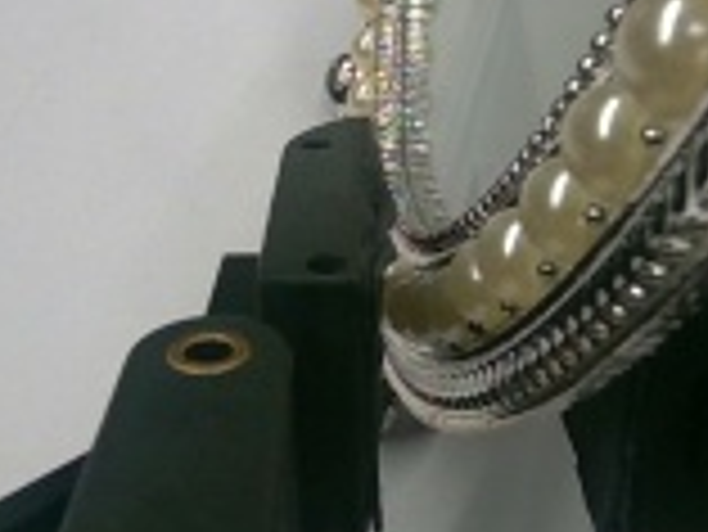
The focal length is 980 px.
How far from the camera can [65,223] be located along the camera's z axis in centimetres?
17.1

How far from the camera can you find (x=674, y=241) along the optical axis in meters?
0.066

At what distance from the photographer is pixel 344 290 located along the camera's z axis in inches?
3.20

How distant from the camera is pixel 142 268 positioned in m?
0.162

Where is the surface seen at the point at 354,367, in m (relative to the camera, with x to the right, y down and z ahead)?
(0.000, 0.009, 0.083)

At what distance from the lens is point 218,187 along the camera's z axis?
169mm

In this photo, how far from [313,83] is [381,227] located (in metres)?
0.090

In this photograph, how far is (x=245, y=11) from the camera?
0.195 metres

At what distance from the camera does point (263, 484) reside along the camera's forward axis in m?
0.064

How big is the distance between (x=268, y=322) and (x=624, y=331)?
2.9cm

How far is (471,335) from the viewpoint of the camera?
8.7 cm

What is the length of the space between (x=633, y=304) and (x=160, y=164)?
4.68 inches

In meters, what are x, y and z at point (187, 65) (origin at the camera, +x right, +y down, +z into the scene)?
(-0.032, -0.038, 0.189)

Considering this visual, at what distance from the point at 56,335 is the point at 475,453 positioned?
0.229 feet

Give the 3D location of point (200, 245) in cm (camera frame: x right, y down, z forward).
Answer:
(-2.5, -0.3, 16.2)

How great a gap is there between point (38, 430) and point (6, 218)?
4.5cm

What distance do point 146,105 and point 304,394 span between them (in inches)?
4.46

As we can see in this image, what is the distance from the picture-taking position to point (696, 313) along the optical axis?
0.078 meters
